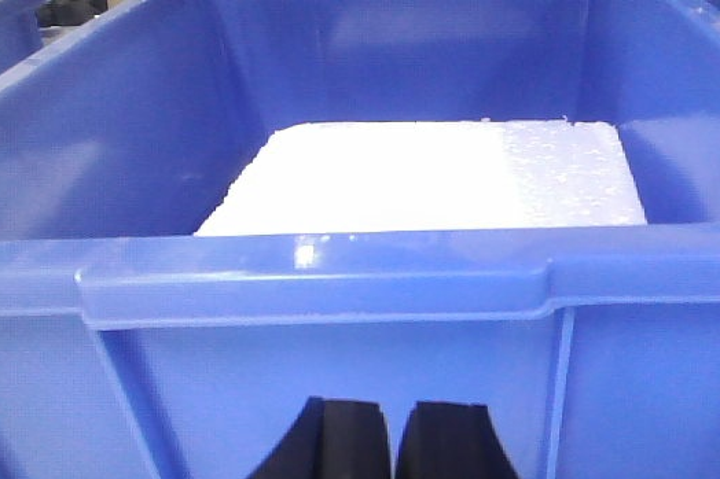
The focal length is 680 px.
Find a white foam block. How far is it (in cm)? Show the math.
Position in the image: (426, 180)
Endpoints: (235, 180), (629, 170)
Size in pixels = √((629 - 235)² + (180 - 170)²) = 394 px
Actual size ≈ 24.4 cm
Distance from the camera = focal length × actual size / size in pixels = 680 × 24.4 / 394 = 42.1 cm
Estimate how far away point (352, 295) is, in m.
0.17
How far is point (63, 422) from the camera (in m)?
0.23
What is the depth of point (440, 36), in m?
0.58
